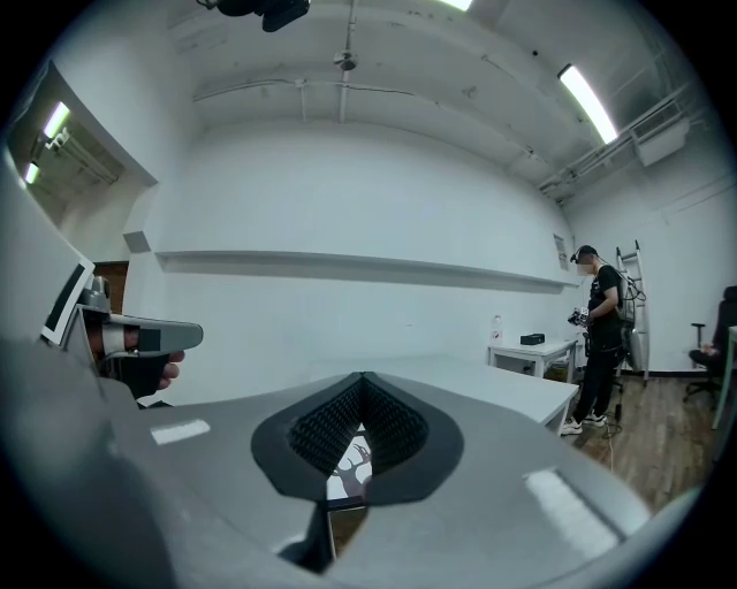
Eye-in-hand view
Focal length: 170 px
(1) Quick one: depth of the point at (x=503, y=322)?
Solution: 1.46 meters.
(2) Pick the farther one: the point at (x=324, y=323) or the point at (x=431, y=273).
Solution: The point at (x=431, y=273).
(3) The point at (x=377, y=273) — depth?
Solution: 1.31 meters.
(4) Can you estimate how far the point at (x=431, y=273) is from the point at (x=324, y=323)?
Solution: 0.94 meters.
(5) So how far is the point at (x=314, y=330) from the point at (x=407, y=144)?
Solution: 1.98 meters.
